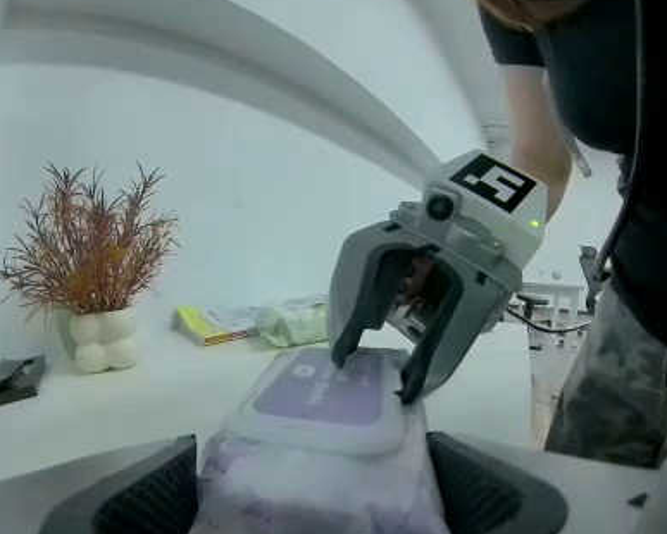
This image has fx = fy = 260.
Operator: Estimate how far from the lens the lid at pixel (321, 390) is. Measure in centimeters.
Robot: 11.0
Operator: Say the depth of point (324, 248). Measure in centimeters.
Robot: 88.7
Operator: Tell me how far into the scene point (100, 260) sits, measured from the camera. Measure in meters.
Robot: 0.249
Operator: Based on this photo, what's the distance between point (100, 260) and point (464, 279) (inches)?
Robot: 14.7
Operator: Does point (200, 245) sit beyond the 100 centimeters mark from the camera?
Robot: no
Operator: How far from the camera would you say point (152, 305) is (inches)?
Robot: 18.3
